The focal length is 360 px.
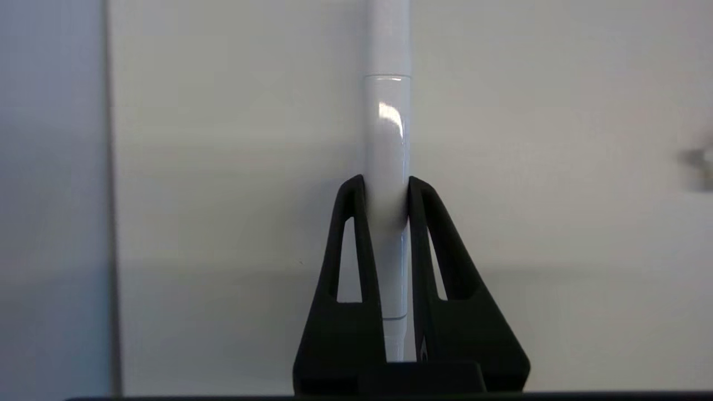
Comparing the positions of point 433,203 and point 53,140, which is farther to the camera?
point 53,140

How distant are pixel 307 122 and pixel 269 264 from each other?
2.40 inches

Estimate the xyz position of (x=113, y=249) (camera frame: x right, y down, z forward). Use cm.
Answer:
(-10.8, 1.9, 15.4)

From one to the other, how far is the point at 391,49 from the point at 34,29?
0.149 m

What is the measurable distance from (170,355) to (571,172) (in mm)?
186

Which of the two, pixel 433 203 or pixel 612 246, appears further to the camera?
pixel 612 246

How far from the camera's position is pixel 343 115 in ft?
0.480

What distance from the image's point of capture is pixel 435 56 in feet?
0.473

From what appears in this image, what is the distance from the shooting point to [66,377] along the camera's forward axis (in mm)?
154

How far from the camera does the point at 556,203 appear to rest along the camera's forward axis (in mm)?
145

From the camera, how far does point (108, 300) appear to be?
0.154 m

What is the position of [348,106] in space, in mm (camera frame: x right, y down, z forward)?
(-5, -40, 146)

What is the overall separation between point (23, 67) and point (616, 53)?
9.55 inches

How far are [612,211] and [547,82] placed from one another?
2.30 inches

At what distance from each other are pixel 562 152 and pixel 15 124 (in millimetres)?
228

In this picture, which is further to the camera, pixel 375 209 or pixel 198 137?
pixel 198 137

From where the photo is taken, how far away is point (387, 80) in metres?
0.121

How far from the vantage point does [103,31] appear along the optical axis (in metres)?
0.147

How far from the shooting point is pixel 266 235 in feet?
0.494

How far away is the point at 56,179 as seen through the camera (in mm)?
150

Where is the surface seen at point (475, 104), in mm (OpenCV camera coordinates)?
(46, -40, 144)
